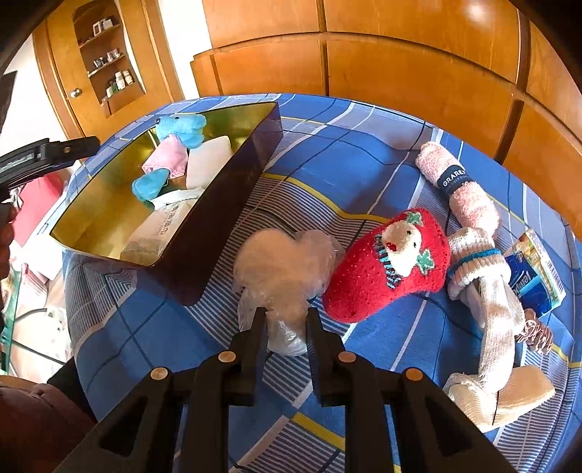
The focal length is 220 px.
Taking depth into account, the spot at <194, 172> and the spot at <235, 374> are 0.225 m apart.
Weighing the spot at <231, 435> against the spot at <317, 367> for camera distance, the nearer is the spot at <317, 367>.
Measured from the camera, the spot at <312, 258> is 0.132 m away.
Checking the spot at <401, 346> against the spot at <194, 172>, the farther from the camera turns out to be the spot at <194, 172>.
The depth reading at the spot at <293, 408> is 0.108 m.
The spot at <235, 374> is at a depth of 0.071 m.
